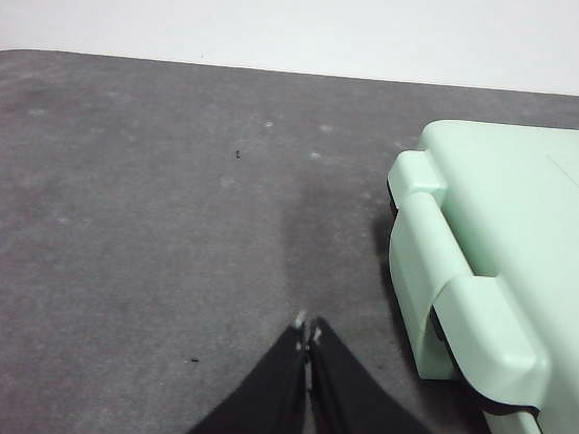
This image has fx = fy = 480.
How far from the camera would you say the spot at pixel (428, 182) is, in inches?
10.9 inches.
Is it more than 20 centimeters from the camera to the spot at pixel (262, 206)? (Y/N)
Y.
